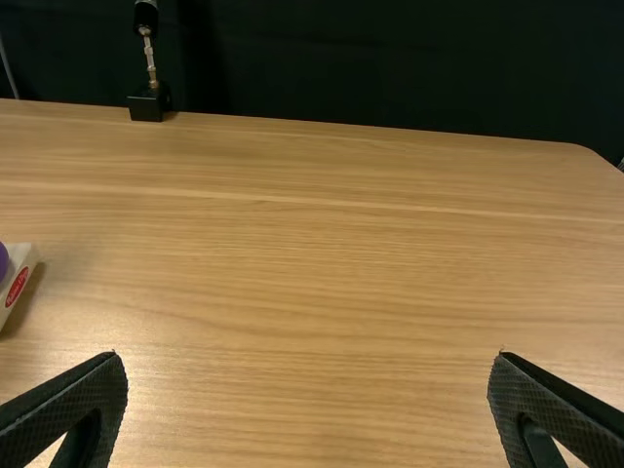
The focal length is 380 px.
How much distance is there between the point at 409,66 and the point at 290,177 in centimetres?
37.8

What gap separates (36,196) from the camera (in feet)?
1.27

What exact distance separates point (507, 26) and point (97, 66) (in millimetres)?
721

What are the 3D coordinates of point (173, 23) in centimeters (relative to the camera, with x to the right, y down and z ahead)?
(-22.7, -36.3, 64.1)

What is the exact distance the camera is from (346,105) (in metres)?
0.72

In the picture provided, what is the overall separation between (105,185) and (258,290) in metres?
0.23

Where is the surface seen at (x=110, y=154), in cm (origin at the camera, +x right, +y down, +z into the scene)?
(-24.3, -10.1, 46.8)

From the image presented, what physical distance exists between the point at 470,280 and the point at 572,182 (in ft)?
0.96

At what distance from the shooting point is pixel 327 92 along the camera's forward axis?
703 millimetres

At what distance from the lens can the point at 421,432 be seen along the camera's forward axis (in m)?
0.23

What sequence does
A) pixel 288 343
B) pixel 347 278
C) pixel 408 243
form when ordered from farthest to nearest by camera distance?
1. pixel 408 243
2. pixel 347 278
3. pixel 288 343

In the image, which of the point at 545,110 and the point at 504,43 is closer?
the point at 504,43

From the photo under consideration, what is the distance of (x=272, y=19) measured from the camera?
0.64 metres

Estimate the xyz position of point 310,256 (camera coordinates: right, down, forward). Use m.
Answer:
(0.004, 0.019, 0.345)

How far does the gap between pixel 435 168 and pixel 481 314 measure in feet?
0.84

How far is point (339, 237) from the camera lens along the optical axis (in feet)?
1.22

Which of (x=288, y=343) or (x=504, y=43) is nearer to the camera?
(x=288, y=343)

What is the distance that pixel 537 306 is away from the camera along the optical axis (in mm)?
317

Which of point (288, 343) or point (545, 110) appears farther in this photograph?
point (545, 110)

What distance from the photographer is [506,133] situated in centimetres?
74.0

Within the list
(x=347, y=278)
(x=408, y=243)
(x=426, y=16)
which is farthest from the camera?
(x=426, y=16)

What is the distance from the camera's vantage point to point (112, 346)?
25.6 cm

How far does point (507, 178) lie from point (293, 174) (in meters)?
0.28
